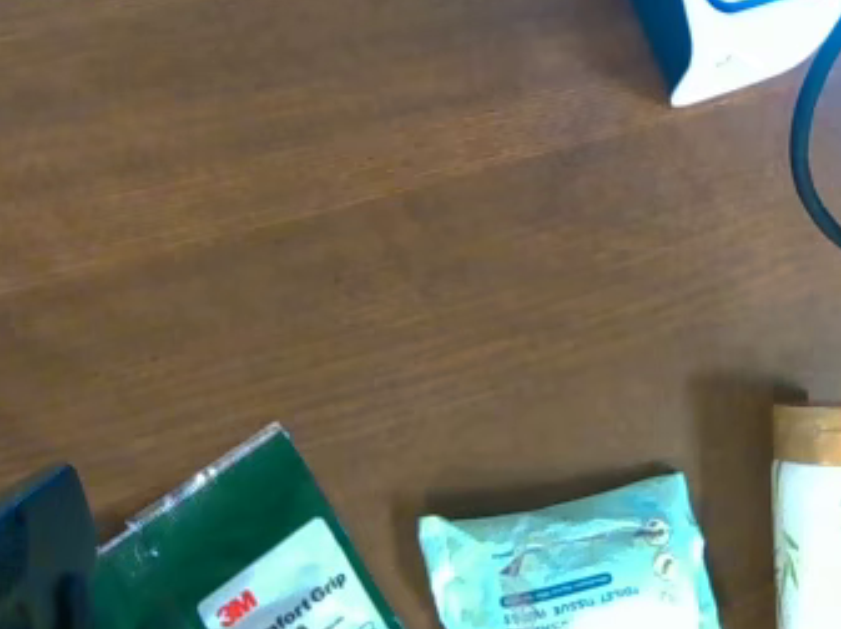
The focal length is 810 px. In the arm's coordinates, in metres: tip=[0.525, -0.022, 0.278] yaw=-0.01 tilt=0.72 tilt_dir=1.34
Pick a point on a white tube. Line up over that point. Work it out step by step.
White tube: pixel (839, 607)
Going straight down, the gripper lands at: (378, 438)
Offset right in the image ~ 0.203 m
Offset up in the image ~ -0.071 m
Image right, in the arm's axes = (cos(yaw), sin(yaw)) = (cos(-0.01), sin(-0.01)) = (1.000, -0.010)
Image up, in the arm's axes = (-sin(yaw), cos(yaw)) = (0.010, 1.000)
Move = offset right * image right + offset up * image up = 0.203 * (1.000, -0.010) + (-0.071) * (0.010, 1.000) = (0.202, -0.073) m
Goal = tip + move = (0.525, -0.022) + (0.202, -0.073) = (0.727, -0.095) m
Distance to move = sqrt(0.202**2 + (-0.073)**2) = 0.215 m
Lined up to begin with (within 0.02 m)? 0.215 >= 0.02, so no
